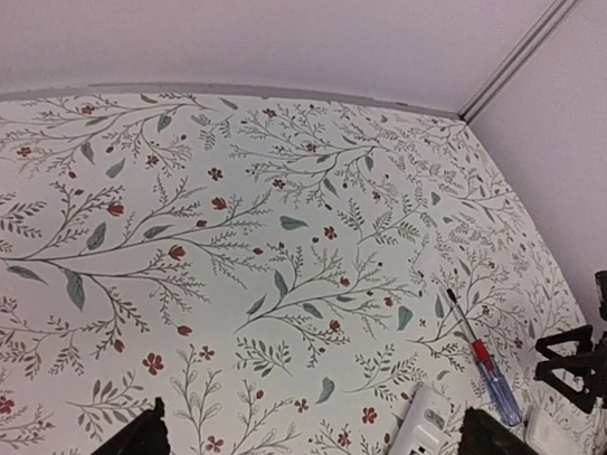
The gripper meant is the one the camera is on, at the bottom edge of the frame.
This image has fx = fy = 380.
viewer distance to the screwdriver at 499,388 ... 0.39 m
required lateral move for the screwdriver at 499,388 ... Right
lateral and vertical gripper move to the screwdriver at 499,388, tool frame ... 0.22 m to the right; 0.24 m down
